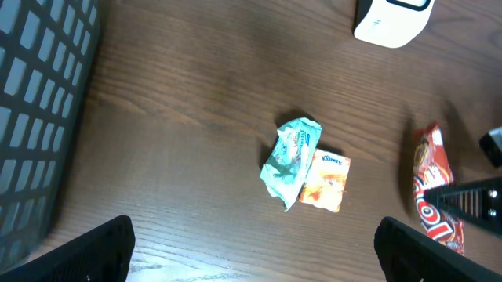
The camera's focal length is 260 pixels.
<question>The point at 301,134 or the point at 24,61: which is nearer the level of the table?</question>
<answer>The point at 301,134</answer>
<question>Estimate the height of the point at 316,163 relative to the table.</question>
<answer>Around 30 mm</answer>
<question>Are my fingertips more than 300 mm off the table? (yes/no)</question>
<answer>No</answer>
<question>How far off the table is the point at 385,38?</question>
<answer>Around 24 mm</answer>
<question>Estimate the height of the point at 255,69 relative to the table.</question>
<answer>Around 0 mm</answer>
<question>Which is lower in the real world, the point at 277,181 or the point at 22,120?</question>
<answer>The point at 277,181</answer>
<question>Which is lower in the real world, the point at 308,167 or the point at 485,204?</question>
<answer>The point at 308,167</answer>
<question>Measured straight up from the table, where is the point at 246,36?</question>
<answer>Around 0 mm</answer>
